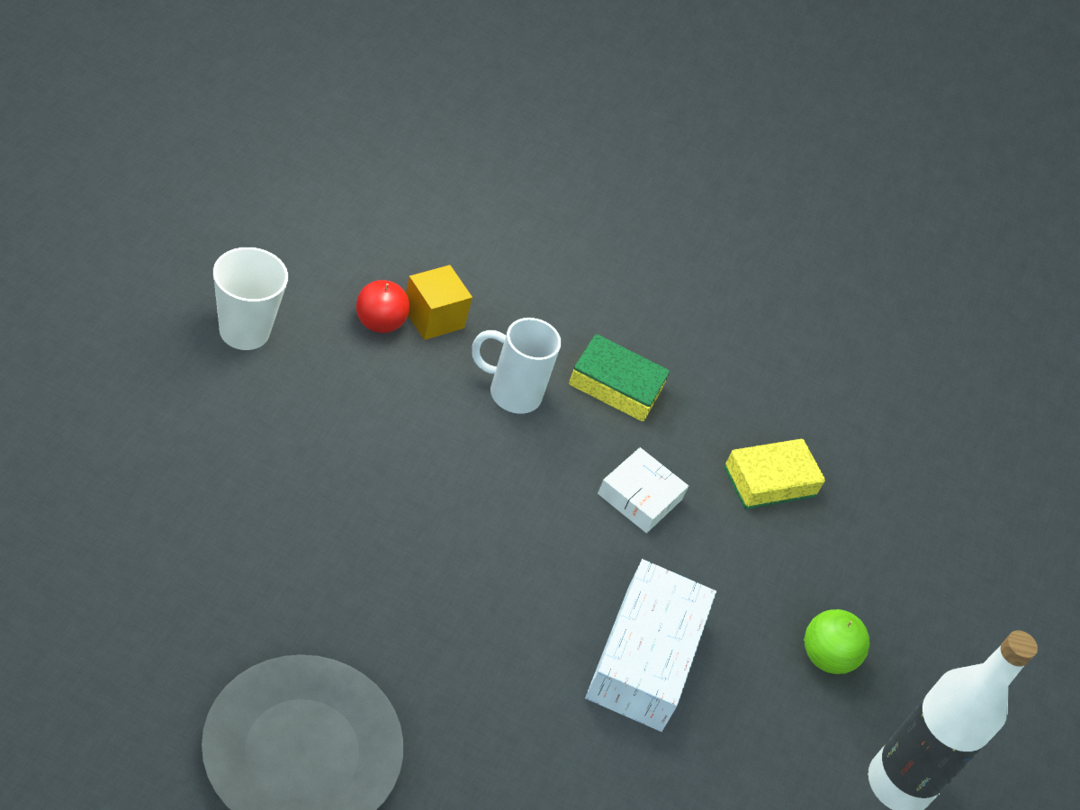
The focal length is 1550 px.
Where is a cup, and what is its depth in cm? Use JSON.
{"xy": [247, 283], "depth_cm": 190.0}
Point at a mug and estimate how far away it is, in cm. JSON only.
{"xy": [521, 364], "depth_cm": 186.1}
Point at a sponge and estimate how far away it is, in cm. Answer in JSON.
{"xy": [774, 473], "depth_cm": 191.0}
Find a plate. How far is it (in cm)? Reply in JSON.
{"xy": [302, 738], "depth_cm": 158.9}
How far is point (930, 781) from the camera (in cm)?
163.2
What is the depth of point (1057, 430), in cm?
211.9
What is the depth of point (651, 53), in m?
2.457
